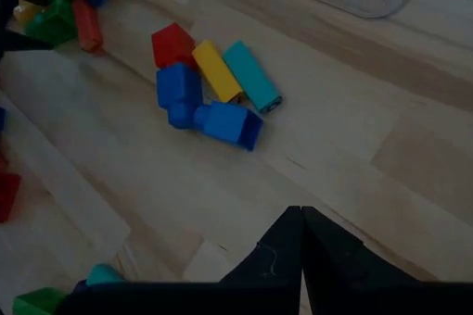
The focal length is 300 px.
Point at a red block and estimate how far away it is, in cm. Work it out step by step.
Pixel: (172, 43)
Edge pixels: (153, 50), (194, 45)
Apparent size = √((194 − 153)² + (50 − 45)²) = 41 px
True size ≈ 4.1 cm
Depth = focal length × true size ÷ apparent size = 300 × 4.1 ÷ 41 = 30.0 cm
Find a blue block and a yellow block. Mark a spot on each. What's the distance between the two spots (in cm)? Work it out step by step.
Blue block: at (259, 87), depth ≈ 27.3 cm
Yellow block: at (222, 81), depth ≈ 28.6 cm
Offset in the image plane ≈ 3.7 cm
Depth offset = 28.6 − 27.3 = 1.3 cm
Distance = √(offset in the image plane² + depth offset²) = √(3.7² + 1.3²) = 3.9 cm
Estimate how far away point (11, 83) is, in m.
0.44
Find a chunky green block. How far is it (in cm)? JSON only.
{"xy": [34, 304], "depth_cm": 30.5}
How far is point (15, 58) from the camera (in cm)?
44.3
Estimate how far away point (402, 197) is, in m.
0.23
